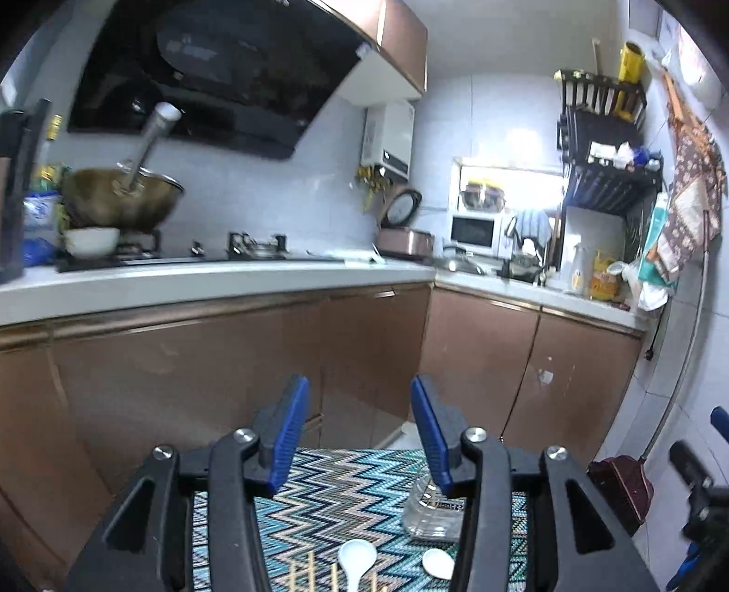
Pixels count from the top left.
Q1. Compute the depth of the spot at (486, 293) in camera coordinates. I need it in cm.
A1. 99.9 cm

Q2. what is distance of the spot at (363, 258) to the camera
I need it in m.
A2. 0.931 m

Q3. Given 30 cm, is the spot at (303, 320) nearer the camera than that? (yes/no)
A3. No

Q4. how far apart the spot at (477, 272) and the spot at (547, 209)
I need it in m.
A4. 0.725 m

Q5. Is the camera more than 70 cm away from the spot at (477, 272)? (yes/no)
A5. Yes

